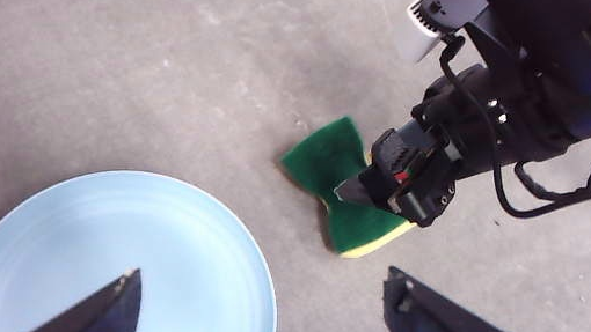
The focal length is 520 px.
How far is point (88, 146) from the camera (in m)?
0.420
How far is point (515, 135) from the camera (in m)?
0.301
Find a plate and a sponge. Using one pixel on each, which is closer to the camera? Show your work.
Plate: at (96, 226), depth ≈ 38.2 cm
Sponge: at (328, 156), depth ≈ 44.4 cm
Depths: 38.2 < 44.4
Closer: plate
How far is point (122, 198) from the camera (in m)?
0.390
